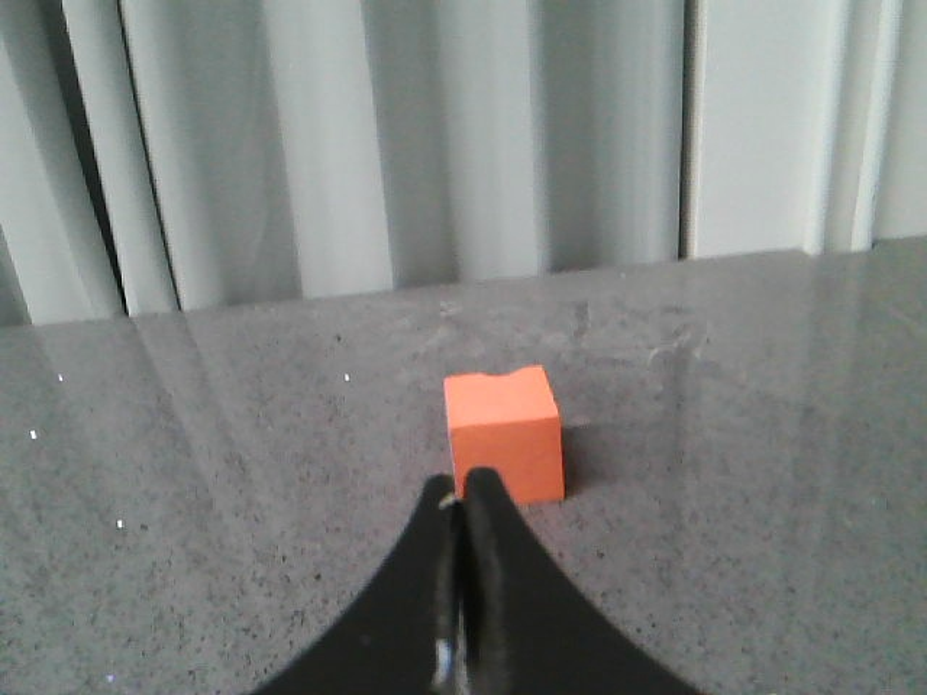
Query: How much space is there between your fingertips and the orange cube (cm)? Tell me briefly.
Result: From the fingertips, the distance to the orange cube comes to 26.4 centimetres.
